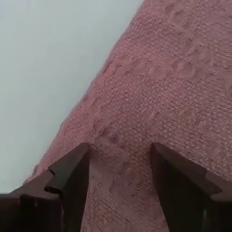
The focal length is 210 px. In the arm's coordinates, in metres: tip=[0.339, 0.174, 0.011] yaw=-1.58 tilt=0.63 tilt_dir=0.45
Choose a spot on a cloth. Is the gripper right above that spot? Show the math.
Cloth: pixel (118, 155)
Where the gripper would land: (123, 153)
Gap right in the image ≈ -0.003 m
Gap up in the image ≈ -0.001 m
Image right, in the arm's axes = (cos(yaw), sin(yaw)) = (cos(-1.58), sin(-1.58)) = (-0.009, -1.000)
Image up, in the arm's axes = (-sin(yaw), cos(yaw)) = (1.000, -0.009)
Move = gap right × image right + gap up × image up = -0.003 × (-0.009, -1.000) + (-0.001) × (1.000, -0.009) = (-0.001, 0.003) m
Target = tip + move = (0.339, 0.174) + (-0.001, 0.003) = (0.338, 0.177) m
Distance to move = √((-0.001)² + 0.003²) = 0.003 m
Lined up (within 0.02 m)? 0.003 < 0.02, so yes
